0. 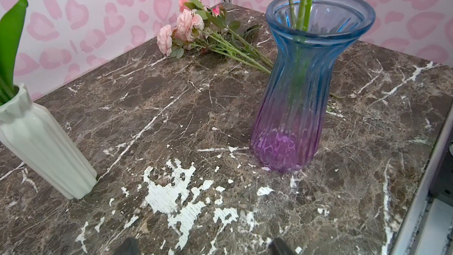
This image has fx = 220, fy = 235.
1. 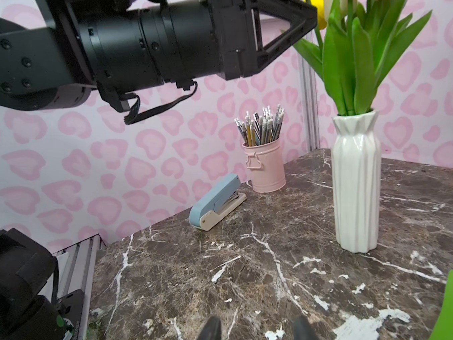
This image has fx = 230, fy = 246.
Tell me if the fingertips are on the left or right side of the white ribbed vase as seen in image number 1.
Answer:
left
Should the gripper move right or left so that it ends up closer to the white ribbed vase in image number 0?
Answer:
left
